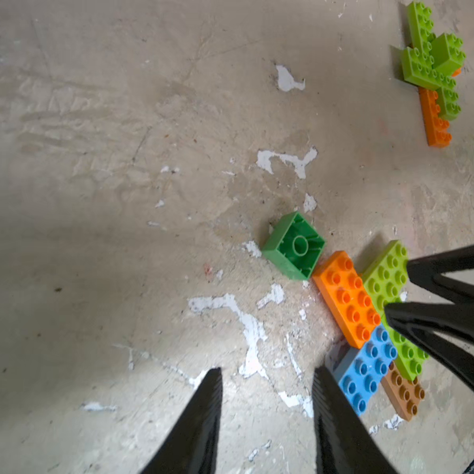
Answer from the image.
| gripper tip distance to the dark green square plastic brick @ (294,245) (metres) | 0.101 |
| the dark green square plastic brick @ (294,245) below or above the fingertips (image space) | above |
